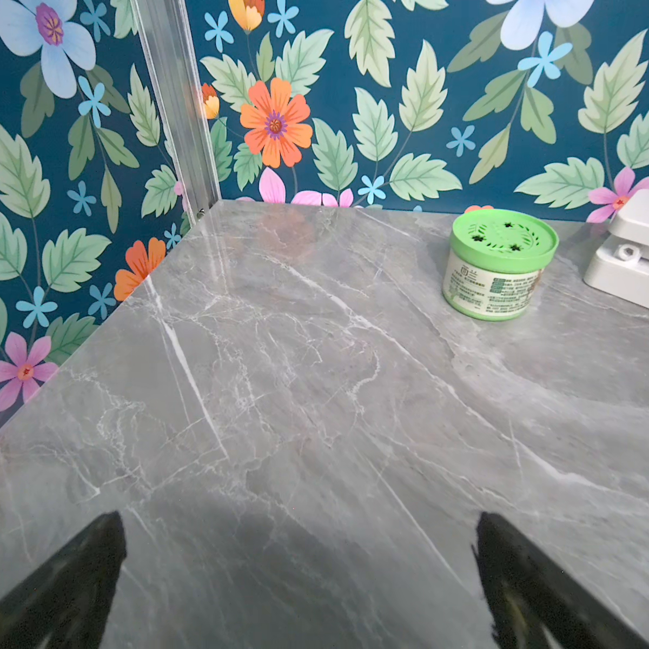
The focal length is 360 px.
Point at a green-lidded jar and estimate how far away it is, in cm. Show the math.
Pixel: (504, 244)
Edge pixels: (485, 319), (511, 211)
Span in pixels = sqrt((511 - 485)**2 + (319 - 211)**2) = 111 px
Actual span ~ 7.9 cm
Distance from the camera = focal length * actual span / span in pixels = 360 * 7.9 / 111 = 25.6 cm
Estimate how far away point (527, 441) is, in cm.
20.1
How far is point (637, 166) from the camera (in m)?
0.356
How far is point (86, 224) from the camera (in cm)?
33.3
